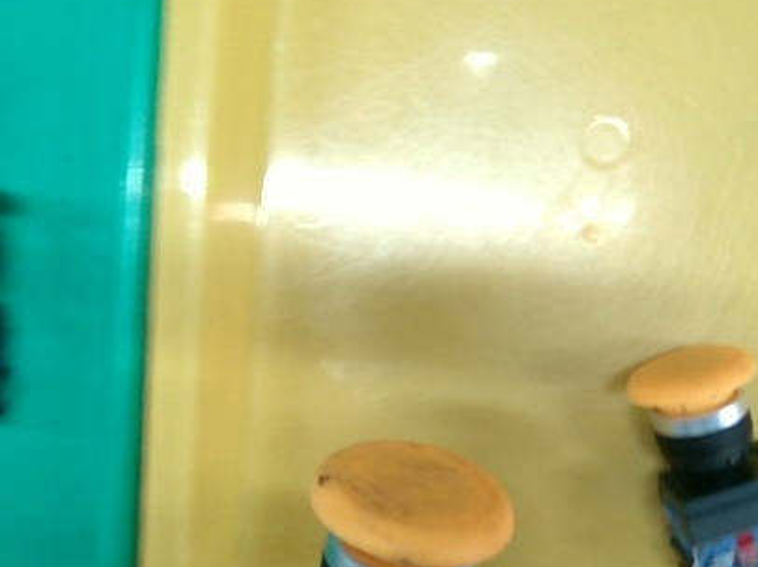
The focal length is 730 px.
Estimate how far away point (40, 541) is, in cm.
25.8
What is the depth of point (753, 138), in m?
0.230
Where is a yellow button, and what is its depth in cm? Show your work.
Pixel: (411, 510)
Opposite edges: (314, 509), (512, 509)
Apparent size = 512 − 314 = 198 px
Real size ≈ 3.8 cm
Distance from the camera = focal length × real size ÷ apparent size = 730 × 3.8 ÷ 198 = 14.0 cm
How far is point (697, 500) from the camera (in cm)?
22.2
